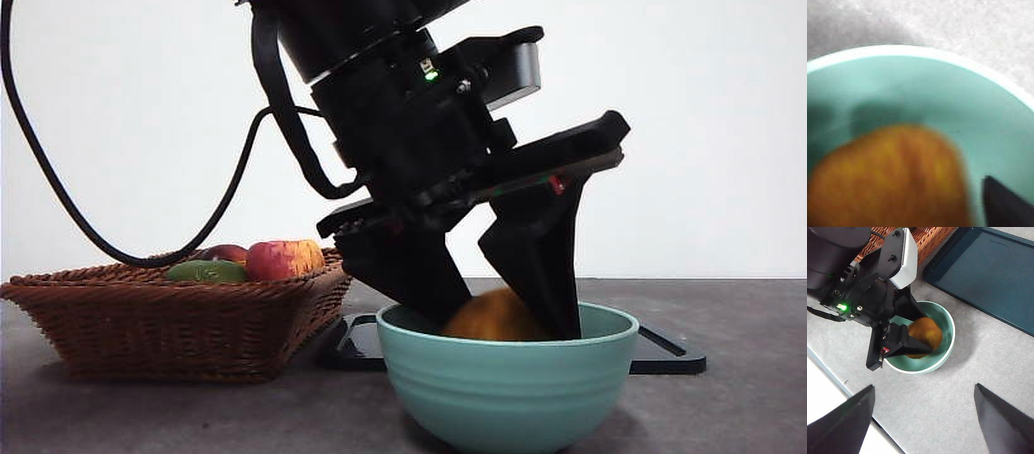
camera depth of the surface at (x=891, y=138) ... 12.3 centimeters
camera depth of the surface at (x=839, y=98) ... 13.5 centimeters
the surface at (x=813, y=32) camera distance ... 16.7 centimeters
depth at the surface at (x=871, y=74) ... 12.6 centimeters
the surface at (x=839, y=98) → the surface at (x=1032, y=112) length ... 6.2 centimeters
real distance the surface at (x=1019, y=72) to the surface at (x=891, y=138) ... 8.8 centimeters
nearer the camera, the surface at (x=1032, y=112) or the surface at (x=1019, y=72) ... the surface at (x=1032, y=112)
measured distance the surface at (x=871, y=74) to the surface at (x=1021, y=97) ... 4.6 centimeters
